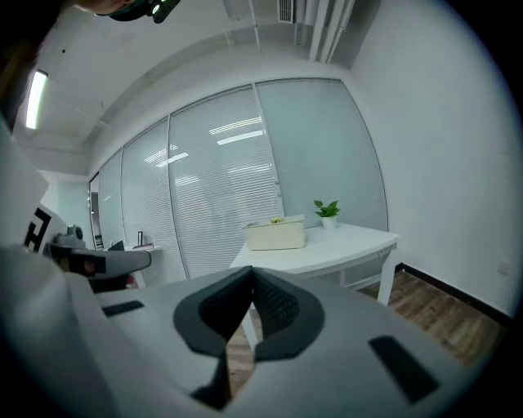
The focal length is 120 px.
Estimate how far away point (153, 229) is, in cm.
117.6
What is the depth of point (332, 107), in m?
0.955
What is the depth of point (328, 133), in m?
0.972
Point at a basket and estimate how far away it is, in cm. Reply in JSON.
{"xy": [276, 233], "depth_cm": 61.8}
